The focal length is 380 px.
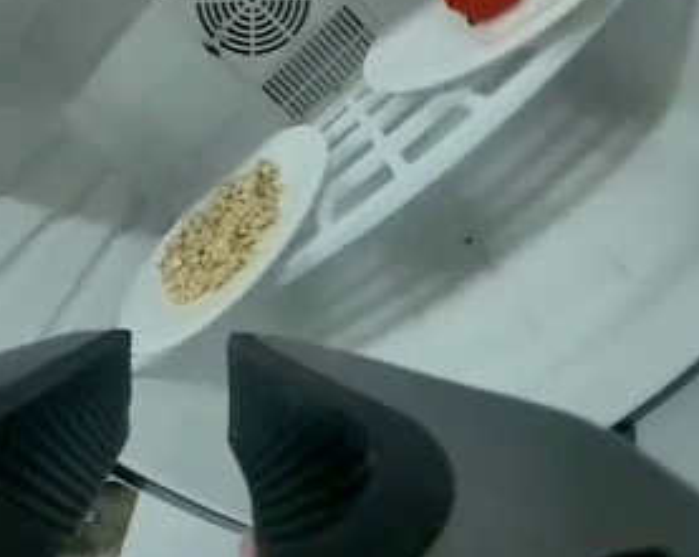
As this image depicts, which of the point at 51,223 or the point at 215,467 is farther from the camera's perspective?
the point at 215,467

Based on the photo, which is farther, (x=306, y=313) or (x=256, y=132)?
(x=306, y=313)

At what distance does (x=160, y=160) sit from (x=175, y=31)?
0.111 m

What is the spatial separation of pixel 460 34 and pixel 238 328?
0.251 meters

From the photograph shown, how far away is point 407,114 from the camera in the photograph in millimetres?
158

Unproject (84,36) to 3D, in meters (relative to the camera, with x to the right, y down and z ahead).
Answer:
(-0.190, -0.179, 0.198)

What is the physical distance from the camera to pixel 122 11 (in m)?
0.195

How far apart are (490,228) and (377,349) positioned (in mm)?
128

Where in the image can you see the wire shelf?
(447,127)

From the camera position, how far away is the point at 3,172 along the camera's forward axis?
160mm

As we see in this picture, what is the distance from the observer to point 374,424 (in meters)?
0.073

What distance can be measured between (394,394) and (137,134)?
28.3cm

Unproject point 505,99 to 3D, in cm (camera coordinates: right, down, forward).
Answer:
(5.6, -5.5, 12.5)

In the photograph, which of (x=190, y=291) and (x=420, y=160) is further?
(x=190, y=291)

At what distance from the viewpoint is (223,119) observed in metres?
0.268

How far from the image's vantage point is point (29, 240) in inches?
6.49

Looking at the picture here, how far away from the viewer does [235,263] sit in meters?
0.156

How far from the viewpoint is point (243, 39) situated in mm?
228
